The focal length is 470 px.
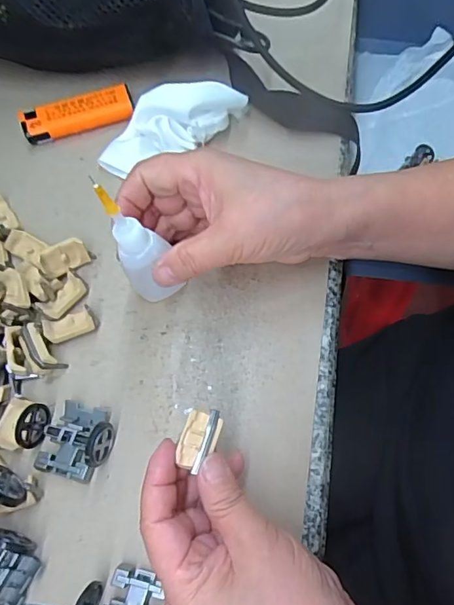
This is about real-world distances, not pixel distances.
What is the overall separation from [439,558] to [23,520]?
0.838ft

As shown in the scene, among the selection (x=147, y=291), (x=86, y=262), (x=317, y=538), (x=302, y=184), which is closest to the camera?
(x=317, y=538)

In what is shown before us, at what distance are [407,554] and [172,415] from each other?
0.18 metres

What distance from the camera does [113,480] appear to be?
0.950 feet

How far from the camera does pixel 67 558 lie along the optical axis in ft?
0.90

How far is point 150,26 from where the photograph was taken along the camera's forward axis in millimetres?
381

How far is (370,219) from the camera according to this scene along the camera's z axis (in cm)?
29.4

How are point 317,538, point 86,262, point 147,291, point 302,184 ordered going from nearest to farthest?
point 317,538 → point 302,184 → point 147,291 → point 86,262

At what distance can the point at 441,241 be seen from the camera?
1.027ft

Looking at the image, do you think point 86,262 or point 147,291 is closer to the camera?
point 147,291

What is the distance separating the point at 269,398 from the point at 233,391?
0.079ft

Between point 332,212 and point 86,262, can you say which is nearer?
point 332,212

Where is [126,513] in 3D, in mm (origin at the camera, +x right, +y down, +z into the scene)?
(-60, 133, 279)

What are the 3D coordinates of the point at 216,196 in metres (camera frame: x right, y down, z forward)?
(-0.002, -0.054, 0.288)

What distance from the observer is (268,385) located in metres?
0.30

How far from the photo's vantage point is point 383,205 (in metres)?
0.29

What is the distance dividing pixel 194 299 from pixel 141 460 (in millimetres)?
112

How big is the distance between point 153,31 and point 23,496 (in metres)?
0.32

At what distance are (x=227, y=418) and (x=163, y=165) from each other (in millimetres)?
152

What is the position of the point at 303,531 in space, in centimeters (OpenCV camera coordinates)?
(4.6, 14.0, 25.6)

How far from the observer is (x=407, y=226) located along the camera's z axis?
0.31 metres

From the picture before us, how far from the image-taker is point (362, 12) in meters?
0.74
